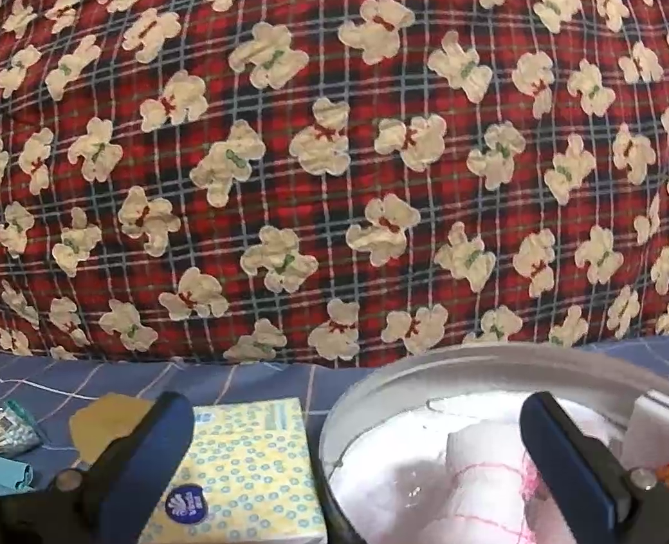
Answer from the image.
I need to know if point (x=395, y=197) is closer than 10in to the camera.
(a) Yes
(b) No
b
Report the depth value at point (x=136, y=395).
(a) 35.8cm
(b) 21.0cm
a
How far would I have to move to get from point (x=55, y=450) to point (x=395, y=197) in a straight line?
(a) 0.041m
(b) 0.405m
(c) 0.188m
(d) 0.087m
b
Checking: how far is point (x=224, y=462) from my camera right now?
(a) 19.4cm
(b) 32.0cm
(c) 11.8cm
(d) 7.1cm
a
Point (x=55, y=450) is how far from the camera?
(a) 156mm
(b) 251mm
b
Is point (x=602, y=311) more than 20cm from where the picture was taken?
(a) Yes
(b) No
a
